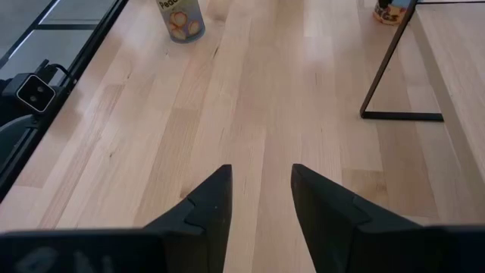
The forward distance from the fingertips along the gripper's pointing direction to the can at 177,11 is 13.3 in.
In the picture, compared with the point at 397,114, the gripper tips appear lower.
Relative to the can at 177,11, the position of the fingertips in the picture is lower.
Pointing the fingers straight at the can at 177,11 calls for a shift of 4.5 in left and 4.2 in up.
